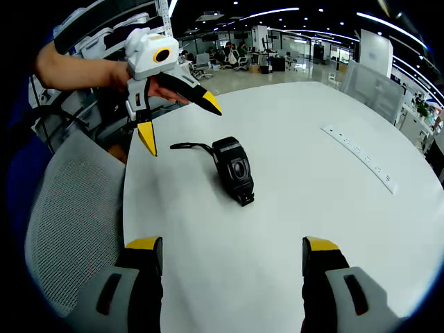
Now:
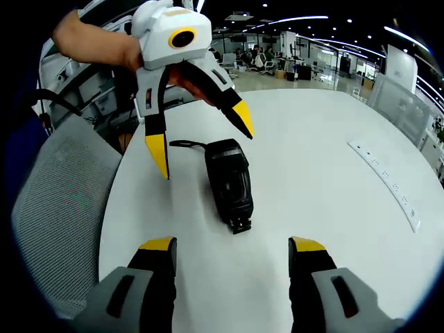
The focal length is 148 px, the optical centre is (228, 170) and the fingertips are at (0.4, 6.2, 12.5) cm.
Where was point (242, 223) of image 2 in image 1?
[247, 196]
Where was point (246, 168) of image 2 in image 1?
[245, 156]
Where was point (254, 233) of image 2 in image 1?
[257, 207]
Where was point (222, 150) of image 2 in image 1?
[226, 145]
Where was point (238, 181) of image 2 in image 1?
[241, 165]
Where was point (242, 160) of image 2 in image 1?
[242, 150]
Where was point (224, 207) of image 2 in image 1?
[233, 187]
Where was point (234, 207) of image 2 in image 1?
[239, 185]
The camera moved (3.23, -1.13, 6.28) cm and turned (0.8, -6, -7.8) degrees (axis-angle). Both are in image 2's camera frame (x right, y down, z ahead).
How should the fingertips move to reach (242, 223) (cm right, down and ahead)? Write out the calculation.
Match in image 1: (247, 196)
Lens distortion: too large to triangulate
Depth by eye ~ 17.1 cm
Right of the camera ~ 1.8 cm
Down from the camera ~ 6.5 cm
Offset = (right, down, depth) - fingertips = (1.8, 6.5, 17.1) - (0.4, 6.2, 12.5) = (1.4, 0.3, 4.6) cm
Would the fingertips close on that exact spot? no
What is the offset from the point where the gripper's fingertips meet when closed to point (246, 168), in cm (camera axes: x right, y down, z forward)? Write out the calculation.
Match in image 1: (245, 156)
Lens distortion: small
With the camera's turn undone = (245, 156) rotated by (-0.8, 6, 7.8) degrees = (263, 161)
Disparity in x = 263 - 246 = 17 px
Pixels from centre = 263 - 228 = 35 px
Depth = (focal length * move right - pixels from centre * move ahead) / disparity = (148 * 3.23 - 35 * 6.28) / 17 = (478.04 - 219.8) / 17 = 258.24 / 17 = 15.2 cm
Right of the camera = (x - centre x) * depth / focal length = (246 - 228) * 15.2 / 148 = 1.8 cm
Down from the camera = (y - centre y) * depth / focal length = (168 - 170) * 15.2 / 148 = -0.2 cm
Offset = (right, down, depth) - fingertips = (1.8, -0.2, 15.2) - (0.4, 6.2, 12.5) = (1.4, -6.4, 2.7) cm
Would the fingertips close on that exact spot? no
